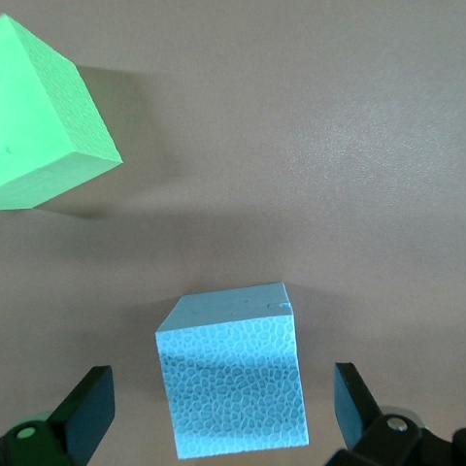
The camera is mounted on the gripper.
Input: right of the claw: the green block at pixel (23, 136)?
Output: nope
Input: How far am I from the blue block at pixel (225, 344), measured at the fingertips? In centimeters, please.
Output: The blue block at pixel (225, 344) lies roughly 1.4 centimeters from the fingertips.
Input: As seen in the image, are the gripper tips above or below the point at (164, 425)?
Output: In the image, the gripper tips are above the point at (164, 425).
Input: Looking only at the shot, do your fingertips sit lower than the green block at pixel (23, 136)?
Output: Yep.
